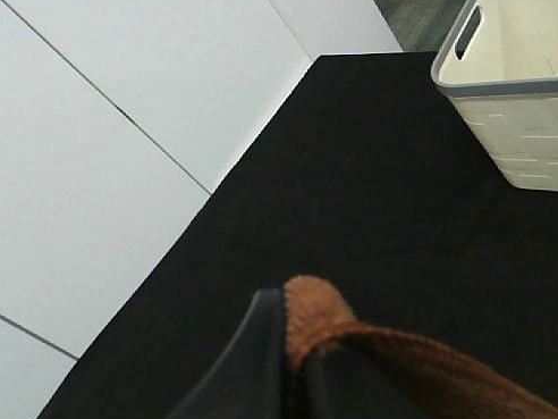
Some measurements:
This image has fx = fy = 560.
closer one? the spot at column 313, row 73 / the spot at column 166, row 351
spot at column 166, row 351

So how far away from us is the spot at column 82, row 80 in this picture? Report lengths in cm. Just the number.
92.1

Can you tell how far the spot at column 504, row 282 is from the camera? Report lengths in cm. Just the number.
63.8

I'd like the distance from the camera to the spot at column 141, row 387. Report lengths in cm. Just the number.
86.3

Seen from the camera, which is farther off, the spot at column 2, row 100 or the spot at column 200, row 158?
spot at column 200, row 158

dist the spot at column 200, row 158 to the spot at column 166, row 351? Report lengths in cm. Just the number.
36.8

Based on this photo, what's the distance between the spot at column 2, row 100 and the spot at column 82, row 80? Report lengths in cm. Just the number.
12.6

